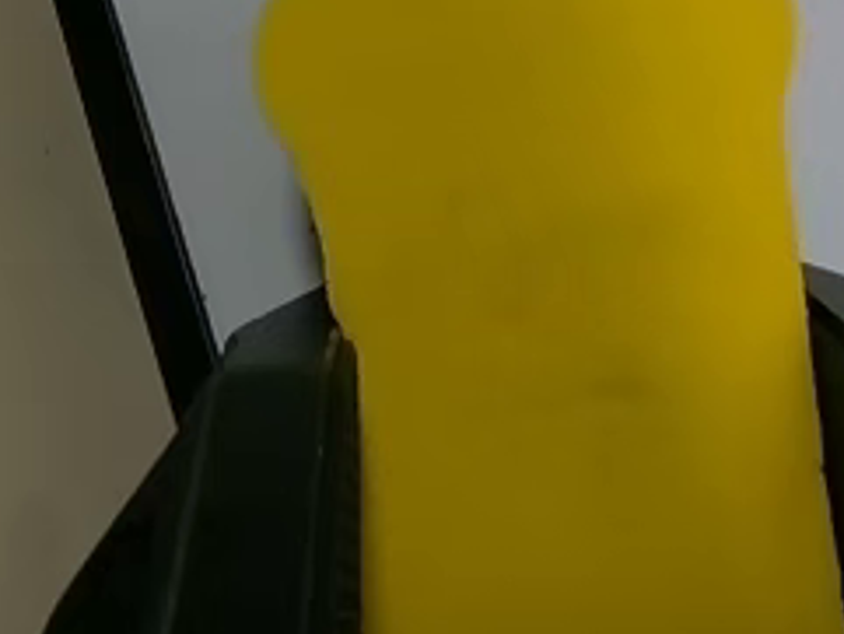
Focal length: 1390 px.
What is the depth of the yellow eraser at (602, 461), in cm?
8.0
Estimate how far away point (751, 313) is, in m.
0.08
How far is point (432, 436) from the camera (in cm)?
7.9
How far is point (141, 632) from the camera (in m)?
0.06
